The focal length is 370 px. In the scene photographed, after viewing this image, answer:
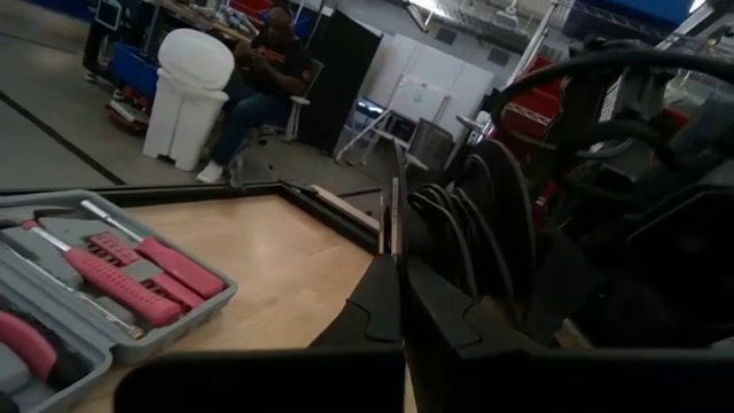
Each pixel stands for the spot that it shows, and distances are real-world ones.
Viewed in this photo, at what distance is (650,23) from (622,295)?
73.64 inches

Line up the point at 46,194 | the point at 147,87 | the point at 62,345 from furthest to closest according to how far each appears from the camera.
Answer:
the point at 147,87, the point at 46,194, the point at 62,345

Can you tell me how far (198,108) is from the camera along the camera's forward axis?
8.042 feet

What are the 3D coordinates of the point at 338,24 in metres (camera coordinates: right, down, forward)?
(-0.325, -1.972, 3.942)

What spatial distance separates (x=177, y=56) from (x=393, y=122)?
9.255 ft

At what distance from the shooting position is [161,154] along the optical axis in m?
2.611

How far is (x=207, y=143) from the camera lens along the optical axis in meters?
2.668

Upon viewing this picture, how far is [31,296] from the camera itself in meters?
0.242

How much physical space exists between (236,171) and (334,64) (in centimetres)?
368.3

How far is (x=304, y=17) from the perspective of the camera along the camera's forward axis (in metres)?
4.445

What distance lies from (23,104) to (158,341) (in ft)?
10.415

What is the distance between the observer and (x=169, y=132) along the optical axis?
254.2 centimetres

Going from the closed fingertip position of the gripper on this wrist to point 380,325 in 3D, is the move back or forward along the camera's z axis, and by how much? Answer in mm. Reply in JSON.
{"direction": "back", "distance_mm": 44}

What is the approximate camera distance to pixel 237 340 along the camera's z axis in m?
0.323

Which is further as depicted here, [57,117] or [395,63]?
[395,63]

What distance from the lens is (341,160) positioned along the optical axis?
4621 mm

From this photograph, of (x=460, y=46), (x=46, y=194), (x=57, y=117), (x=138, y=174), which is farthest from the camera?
(x=460, y=46)

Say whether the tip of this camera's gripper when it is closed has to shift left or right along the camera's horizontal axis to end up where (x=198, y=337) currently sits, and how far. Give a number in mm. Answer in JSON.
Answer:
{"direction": "left", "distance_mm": 152}

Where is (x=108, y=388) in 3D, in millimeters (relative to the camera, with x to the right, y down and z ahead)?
(-168, 115, 236)

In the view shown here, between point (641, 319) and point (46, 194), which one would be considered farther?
point (46, 194)

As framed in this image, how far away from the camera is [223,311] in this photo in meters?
0.348

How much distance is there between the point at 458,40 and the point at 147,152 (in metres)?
3.742

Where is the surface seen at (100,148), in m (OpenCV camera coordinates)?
(-1.740, -0.395, 2.378)

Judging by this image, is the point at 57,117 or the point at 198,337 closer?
the point at 198,337

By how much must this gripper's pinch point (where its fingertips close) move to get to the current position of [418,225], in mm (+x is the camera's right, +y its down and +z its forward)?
(7, -14, 19)

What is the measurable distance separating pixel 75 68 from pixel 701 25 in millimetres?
5316

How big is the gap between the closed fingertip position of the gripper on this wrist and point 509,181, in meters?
0.053
